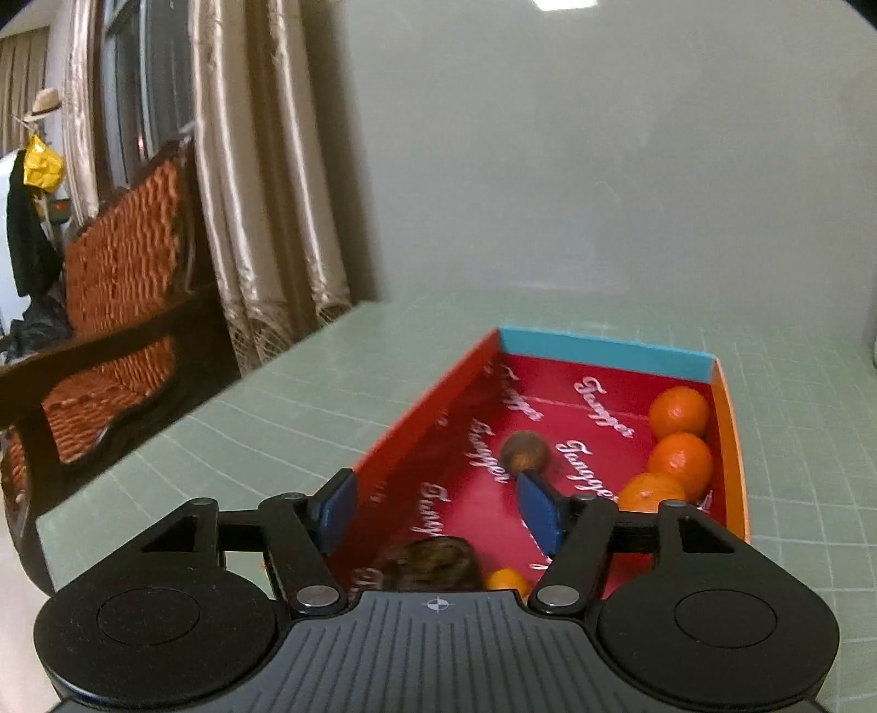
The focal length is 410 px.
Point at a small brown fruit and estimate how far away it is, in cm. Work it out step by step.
Position in the image: (525, 451)
Endpoints: (497, 459), (548, 449)
Apparent size = sqrt((548 - 497)^2 + (459 - 449)^2) = 52 px
True size: about 3.2 cm
Distance from the camera = focal length * true size / apparent size = 410 * 3.2 / 52 = 25.2 cm
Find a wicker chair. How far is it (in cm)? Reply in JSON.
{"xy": [110, 307], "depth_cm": 88.6}
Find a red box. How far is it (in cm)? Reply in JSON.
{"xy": [428, 433], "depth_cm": 23.3}
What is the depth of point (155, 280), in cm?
67.2
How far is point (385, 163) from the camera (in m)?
0.55
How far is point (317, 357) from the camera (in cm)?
44.3
